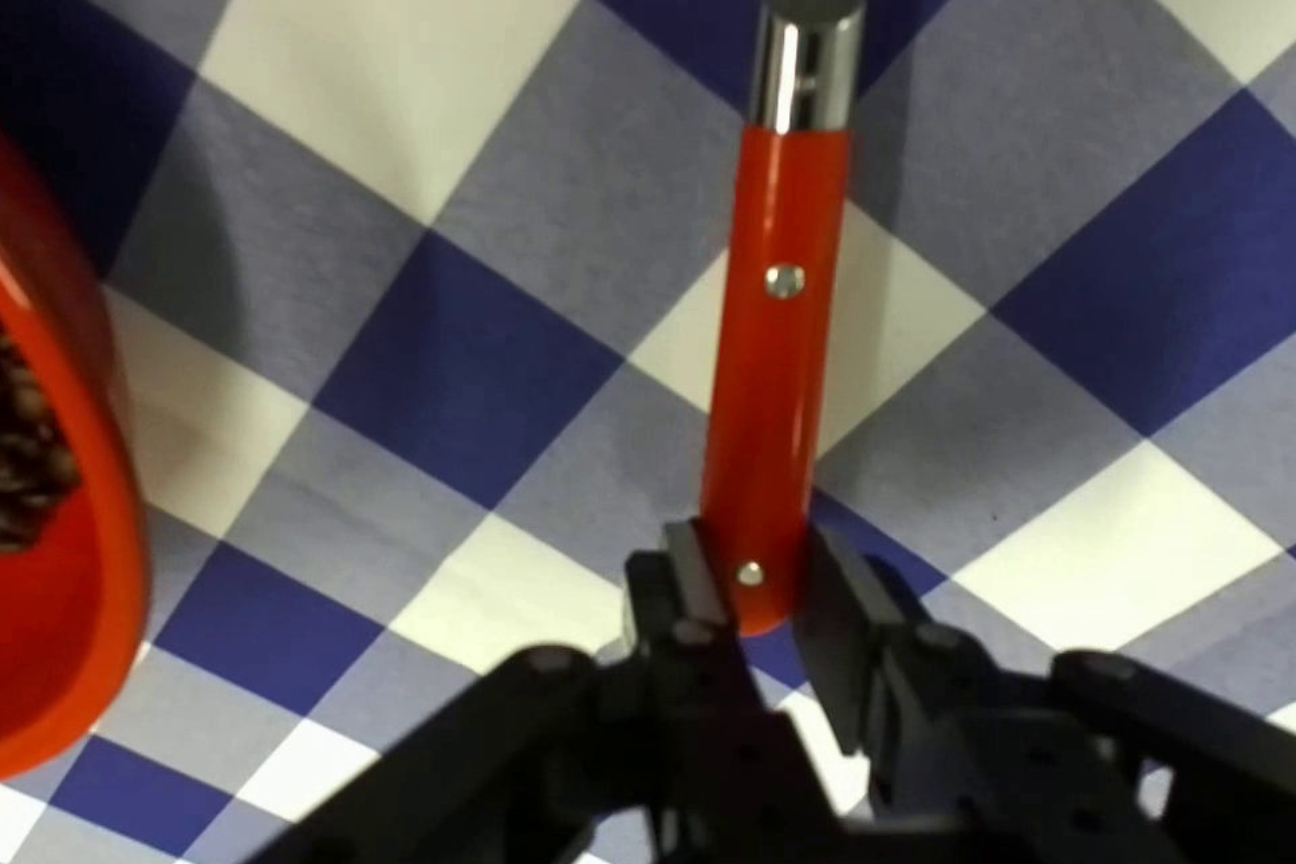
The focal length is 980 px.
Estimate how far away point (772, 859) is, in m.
0.084
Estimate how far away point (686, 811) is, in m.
0.094
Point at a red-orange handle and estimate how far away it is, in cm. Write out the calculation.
Pixel: (792, 165)
Opposite edges: (715, 373), (822, 385)
Apparent span = √((822 − 715)² + (385 − 373)²) = 108 px
Physical span ≈ 1.6 cm
Distance = focal length × physical span ÷ apparent span = 980 × 1.6 ÷ 108 = 14.5 cm
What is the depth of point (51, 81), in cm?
14.9
